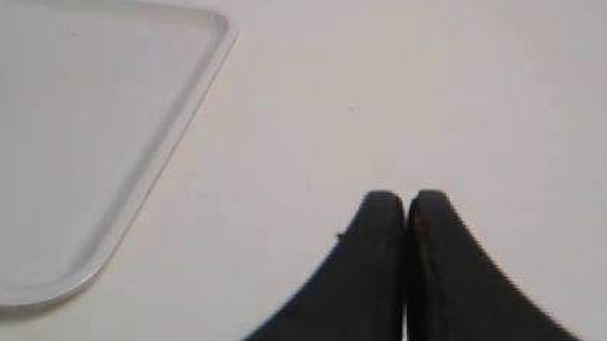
the tray located at (59, 125) horizontal side vs hand: left
the tray located at (59, 125) depth estimate: 41 cm
